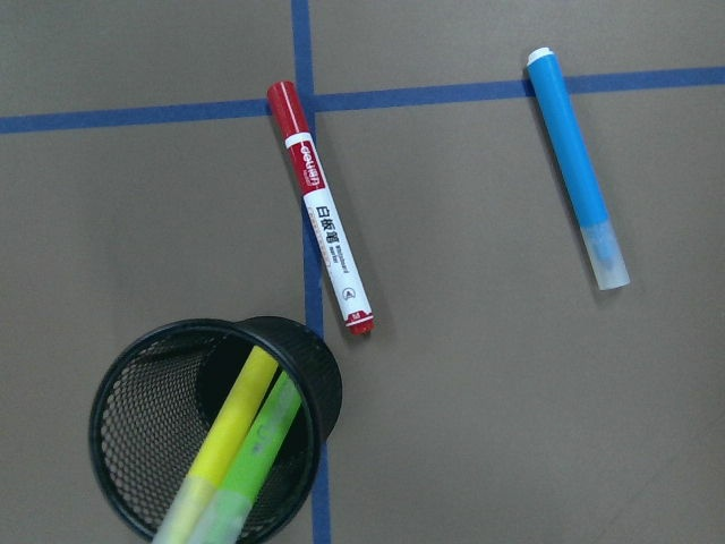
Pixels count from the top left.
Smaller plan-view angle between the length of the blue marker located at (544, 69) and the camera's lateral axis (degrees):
72
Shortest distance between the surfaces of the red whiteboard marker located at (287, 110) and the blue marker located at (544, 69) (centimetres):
12
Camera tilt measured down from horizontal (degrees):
86
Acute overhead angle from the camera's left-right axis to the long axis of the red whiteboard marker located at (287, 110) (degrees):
71
